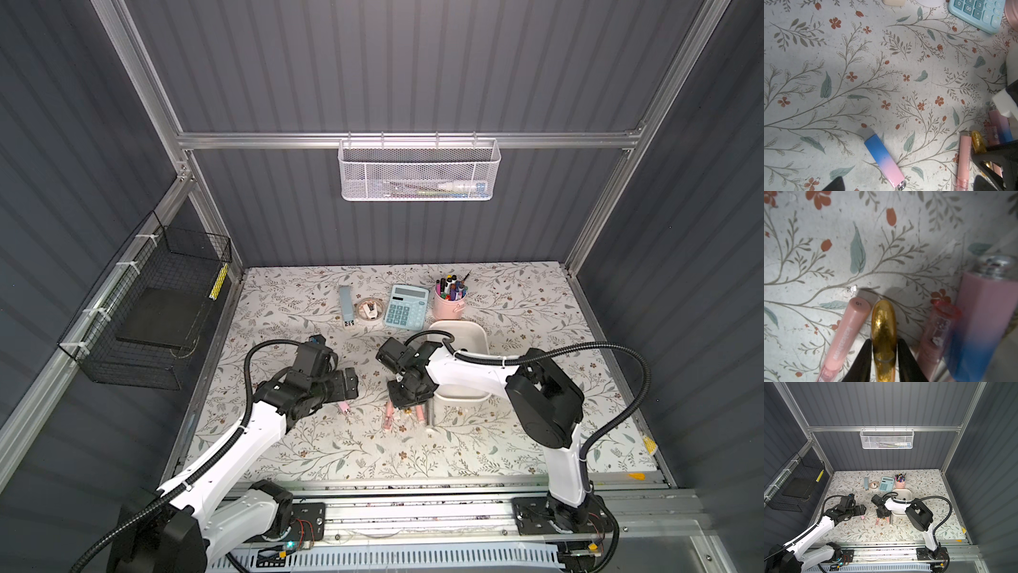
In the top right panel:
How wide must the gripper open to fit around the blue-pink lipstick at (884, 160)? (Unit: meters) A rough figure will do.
Roughly 0.02 m
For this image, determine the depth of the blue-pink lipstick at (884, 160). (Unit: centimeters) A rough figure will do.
Roughly 17 cm
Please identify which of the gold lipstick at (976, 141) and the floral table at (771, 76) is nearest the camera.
The floral table
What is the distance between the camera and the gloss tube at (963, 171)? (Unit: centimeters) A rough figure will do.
Roughly 21 cm
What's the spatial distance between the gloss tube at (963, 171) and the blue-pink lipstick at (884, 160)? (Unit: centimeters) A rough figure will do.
Roughly 13 cm
